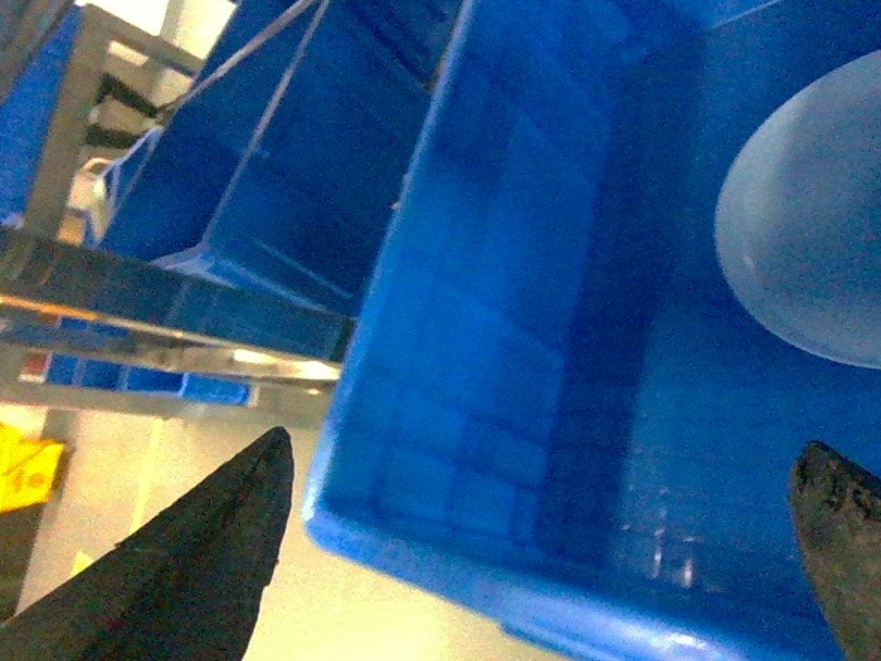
How far apart are the fingertips and the crate at pixel (x=568, y=430)?
=> Close to 29.3 centimetres.
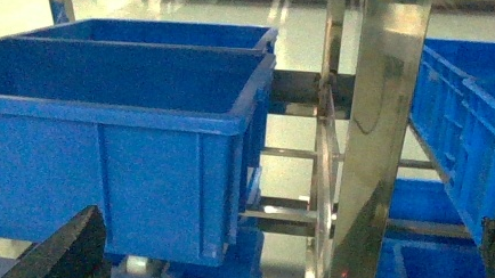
How far apart are the fingertips and the crate at pixel (x=11, y=133)?
=> Close to 43.9 centimetres.
